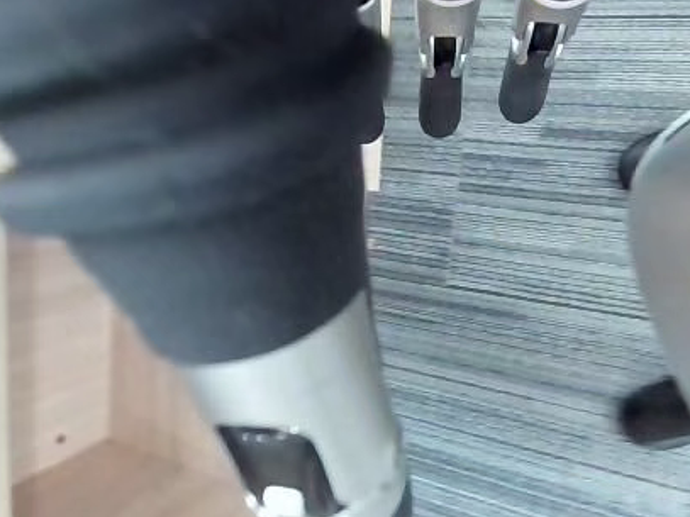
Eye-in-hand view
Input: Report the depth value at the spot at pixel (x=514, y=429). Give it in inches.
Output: Roughly 24.6 inches
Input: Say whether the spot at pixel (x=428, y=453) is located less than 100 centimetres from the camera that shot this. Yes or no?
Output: Yes
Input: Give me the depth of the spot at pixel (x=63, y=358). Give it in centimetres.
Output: Roughly 71.9 centimetres
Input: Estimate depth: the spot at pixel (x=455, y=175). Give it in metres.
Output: Roughly 0.621 metres
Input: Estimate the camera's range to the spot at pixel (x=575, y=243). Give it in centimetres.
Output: Roughly 57.0 centimetres
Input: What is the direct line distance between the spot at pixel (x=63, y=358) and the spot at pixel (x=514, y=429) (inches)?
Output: Roughly 23.5 inches
